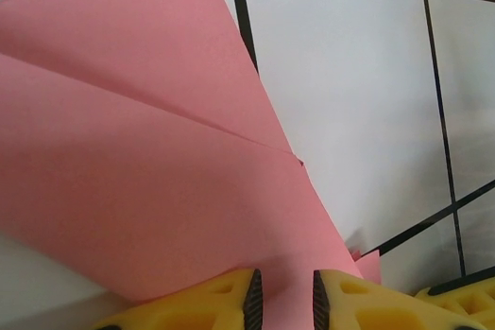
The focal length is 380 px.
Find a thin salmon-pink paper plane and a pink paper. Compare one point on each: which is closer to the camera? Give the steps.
Thin salmon-pink paper plane: pixel (139, 162), depth ≈ 7.8 cm
Pink paper: pixel (368, 265), depth ≈ 12.6 cm
Comparison: 7.8 < 12.6
Closer: thin salmon-pink paper plane
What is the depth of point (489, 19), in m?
0.206
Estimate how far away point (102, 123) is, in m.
0.074
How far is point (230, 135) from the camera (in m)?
0.093
